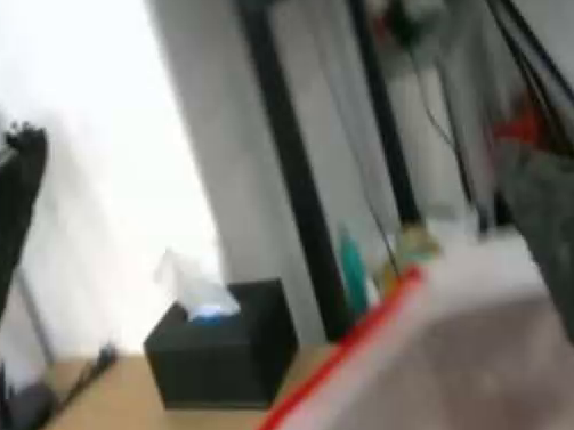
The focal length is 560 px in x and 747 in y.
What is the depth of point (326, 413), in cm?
26.1
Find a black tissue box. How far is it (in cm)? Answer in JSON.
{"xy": [226, 353], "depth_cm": 78.9}
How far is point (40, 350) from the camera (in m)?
1.263
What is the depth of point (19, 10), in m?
1.021
